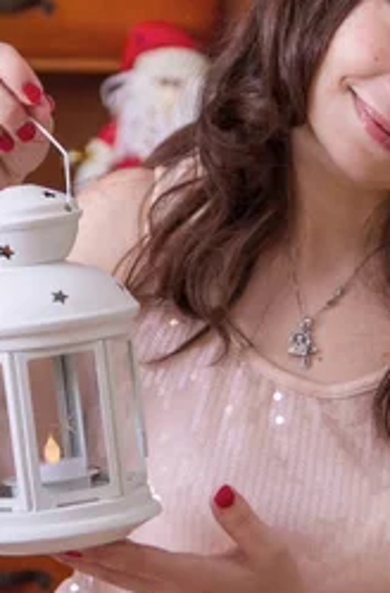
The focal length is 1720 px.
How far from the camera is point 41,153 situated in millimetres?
1095

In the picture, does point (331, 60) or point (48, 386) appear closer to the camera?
point (48, 386)

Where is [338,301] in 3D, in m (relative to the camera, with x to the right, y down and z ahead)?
(0.11, 0.00, 1.28)

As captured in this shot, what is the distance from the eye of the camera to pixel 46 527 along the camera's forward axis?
93 centimetres

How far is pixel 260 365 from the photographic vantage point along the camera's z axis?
123 centimetres

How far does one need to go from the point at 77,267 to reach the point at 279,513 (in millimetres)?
316

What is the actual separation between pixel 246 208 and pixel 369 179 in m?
0.15

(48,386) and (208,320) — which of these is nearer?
(48,386)

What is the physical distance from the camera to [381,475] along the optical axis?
121 centimetres

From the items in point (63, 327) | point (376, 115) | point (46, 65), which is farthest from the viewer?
point (46, 65)

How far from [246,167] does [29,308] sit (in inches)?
15.6

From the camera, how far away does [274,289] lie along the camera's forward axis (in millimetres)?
1285

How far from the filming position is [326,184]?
1.29 m

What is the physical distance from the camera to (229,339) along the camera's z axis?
48.9 inches

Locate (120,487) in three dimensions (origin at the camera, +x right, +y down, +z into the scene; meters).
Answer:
(-0.04, 0.10, 0.96)

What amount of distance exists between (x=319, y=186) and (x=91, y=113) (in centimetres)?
162

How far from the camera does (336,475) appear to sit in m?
1.20

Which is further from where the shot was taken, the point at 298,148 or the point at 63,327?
the point at 298,148

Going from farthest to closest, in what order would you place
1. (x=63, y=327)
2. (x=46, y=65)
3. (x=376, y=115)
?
1. (x=46, y=65)
2. (x=376, y=115)
3. (x=63, y=327)

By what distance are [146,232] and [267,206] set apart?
94 millimetres

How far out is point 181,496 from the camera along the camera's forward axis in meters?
1.20

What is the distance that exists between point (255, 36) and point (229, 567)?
46cm

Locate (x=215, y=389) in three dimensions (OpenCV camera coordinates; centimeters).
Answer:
(1, 7, 123)
